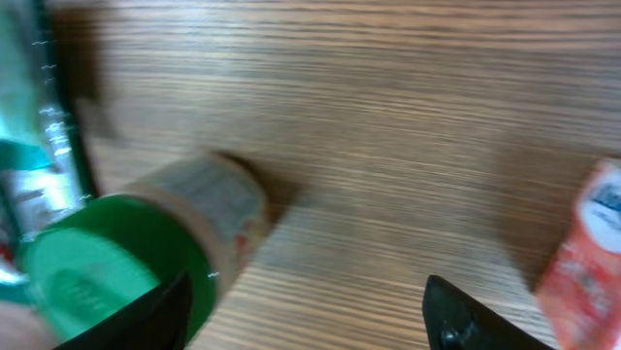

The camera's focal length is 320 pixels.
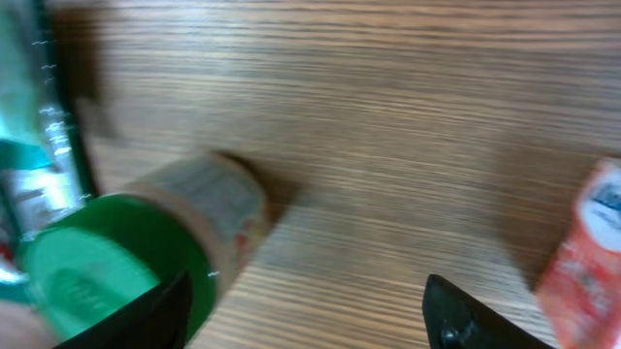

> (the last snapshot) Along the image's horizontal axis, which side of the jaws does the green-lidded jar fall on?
left
